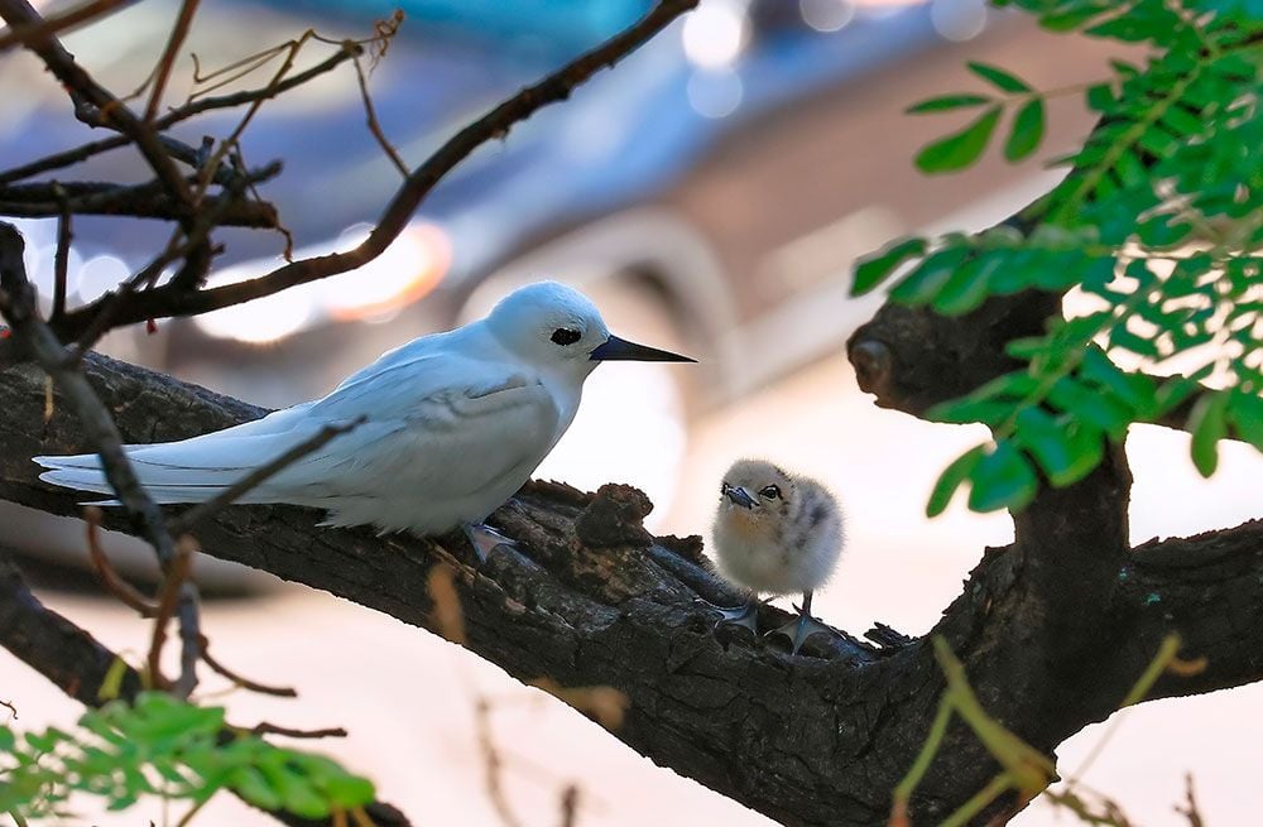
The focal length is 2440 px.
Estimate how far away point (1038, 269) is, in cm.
96.1
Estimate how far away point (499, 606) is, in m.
1.440
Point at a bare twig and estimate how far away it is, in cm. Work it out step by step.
Location: (262, 476)
Edge pixels: (171, 529), (365, 418)
Size in pixels = sqrt((365 - 171)^2 + (529 - 418)^2) = 224 px
Physical size: about 8.6 cm
Distance = focal length * physical size / size in pixels = 2440 * 8.6 / 224 = 93.7 cm
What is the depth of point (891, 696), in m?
1.325
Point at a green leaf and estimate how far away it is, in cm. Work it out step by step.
Location: (1090, 405)
Edge pixels: (1052, 386), (1128, 424)
Size in pixels = sqrt((1128 - 1052)^2 + (424 - 386)^2) = 85 px
Physical size: about 3.4 cm
Distance = focal length * physical size / size in pixels = 2440 * 3.4 / 85 = 97.6 cm
